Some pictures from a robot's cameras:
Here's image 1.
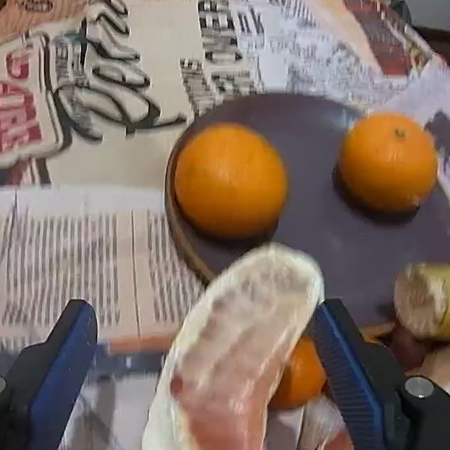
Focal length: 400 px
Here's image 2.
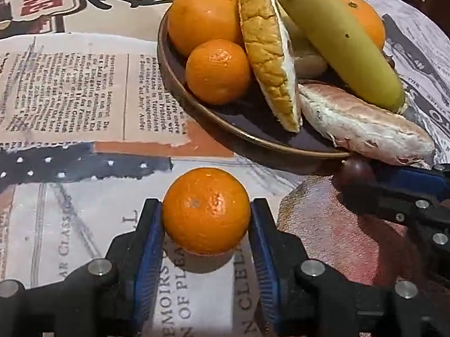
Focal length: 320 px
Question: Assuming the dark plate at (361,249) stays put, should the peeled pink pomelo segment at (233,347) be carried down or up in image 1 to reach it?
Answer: up

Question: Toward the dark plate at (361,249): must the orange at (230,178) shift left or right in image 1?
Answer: right

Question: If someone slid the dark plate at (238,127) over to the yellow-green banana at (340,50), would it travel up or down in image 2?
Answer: up

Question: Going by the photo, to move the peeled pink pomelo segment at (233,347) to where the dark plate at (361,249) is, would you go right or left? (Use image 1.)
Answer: right

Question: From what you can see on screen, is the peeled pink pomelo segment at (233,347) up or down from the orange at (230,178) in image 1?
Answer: down

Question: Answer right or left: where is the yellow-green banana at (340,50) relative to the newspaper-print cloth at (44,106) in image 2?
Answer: right

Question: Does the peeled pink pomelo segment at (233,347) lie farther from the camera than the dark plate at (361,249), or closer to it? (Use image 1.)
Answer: closer

